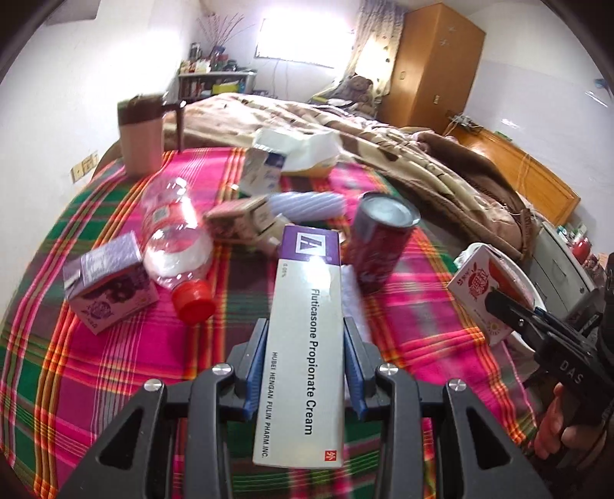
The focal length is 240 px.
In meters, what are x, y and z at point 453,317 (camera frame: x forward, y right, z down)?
(0.220, 0.166, 0.059)

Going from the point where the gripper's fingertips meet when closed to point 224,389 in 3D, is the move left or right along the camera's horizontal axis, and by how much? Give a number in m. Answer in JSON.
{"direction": "left", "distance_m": 0.028}

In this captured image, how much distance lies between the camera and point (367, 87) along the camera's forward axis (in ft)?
6.394

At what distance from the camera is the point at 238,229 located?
0.192 m

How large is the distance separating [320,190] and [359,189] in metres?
0.079

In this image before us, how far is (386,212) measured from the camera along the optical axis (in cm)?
17.4

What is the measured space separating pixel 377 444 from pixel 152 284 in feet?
0.655

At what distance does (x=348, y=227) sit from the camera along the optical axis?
0.959ft

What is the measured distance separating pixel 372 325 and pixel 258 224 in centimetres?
13.0

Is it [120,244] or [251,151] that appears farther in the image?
[251,151]

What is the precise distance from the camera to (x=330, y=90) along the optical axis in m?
1.961

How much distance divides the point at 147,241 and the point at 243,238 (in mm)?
81

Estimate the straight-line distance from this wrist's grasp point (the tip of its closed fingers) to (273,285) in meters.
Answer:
0.083

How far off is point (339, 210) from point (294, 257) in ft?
0.540

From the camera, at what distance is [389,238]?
6.68 inches

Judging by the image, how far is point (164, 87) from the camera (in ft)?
4.427

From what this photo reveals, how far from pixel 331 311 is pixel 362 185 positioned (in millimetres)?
341

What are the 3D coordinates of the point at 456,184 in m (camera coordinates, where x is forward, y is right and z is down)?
(0.700, 0.560, -0.295)

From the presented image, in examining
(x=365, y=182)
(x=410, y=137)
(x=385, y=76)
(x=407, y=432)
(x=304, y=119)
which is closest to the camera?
(x=407, y=432)

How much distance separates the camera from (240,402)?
0.219 feet

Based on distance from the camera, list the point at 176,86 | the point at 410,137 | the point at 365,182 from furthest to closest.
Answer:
the point at 176,86 → the point at 410,137 → the point at 365,182

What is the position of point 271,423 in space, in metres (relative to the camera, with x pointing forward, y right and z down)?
(0.076, -0.012, 0.062)

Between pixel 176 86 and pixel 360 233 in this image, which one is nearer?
pixel 360 233

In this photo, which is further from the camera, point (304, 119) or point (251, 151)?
point (304, 119)

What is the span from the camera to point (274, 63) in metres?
1.846

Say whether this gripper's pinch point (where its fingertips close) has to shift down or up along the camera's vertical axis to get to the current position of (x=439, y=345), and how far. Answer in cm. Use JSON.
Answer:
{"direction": "down", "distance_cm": 4.2}

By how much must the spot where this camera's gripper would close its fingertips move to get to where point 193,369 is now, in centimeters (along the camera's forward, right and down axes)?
(1.0, -7.7, 3.9)
